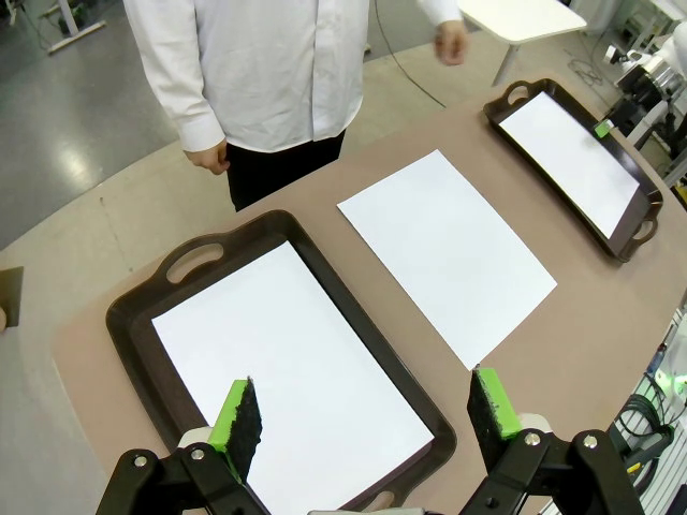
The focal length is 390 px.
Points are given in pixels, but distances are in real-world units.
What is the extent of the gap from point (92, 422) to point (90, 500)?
107.8cm

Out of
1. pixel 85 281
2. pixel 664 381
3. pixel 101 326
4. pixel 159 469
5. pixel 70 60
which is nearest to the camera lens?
pixel 159 469

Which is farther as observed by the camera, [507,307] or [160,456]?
[507,307]

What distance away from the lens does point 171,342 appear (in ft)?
1.48

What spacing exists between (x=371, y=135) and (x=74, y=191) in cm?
146.4

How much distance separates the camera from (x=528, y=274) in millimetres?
544

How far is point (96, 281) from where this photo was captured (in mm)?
1339

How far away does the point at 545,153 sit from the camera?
25.45 inches

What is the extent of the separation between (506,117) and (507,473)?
73.8 centimetres

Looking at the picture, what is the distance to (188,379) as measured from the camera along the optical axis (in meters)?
0.43

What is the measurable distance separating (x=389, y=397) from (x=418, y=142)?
412 mm

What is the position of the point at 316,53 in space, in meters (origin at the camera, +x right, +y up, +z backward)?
(-0.042, 0.341, -0.571)

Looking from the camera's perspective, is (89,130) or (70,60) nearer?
(89,130)

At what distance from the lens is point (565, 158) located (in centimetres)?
65.0

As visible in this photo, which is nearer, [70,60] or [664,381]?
[664,381]

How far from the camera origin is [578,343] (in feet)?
1.66

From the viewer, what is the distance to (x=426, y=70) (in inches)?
82.50

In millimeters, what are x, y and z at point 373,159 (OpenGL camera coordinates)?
(50, 162, -599)

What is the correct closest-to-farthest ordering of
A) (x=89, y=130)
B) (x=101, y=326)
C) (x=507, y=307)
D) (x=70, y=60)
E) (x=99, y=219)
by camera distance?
(x=101, y=326), (x=507, y=307), (x=99, y=219), (x=89, y=130), (x=70, y=60)

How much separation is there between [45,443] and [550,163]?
1.82m

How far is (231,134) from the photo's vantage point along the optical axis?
66.9 centimetres

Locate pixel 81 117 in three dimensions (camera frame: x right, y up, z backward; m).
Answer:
(-1.407, 0.780, -1.657)

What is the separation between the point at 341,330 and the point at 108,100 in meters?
2.01
